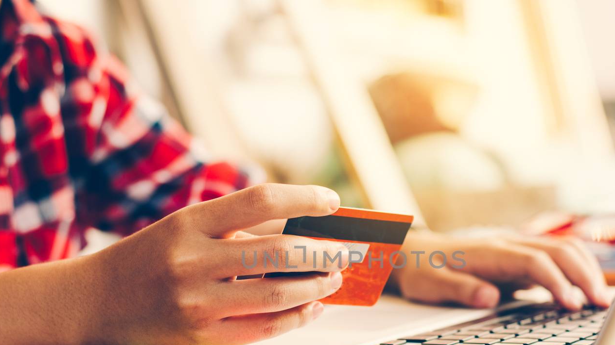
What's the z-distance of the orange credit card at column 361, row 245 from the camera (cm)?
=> 55.5 cm
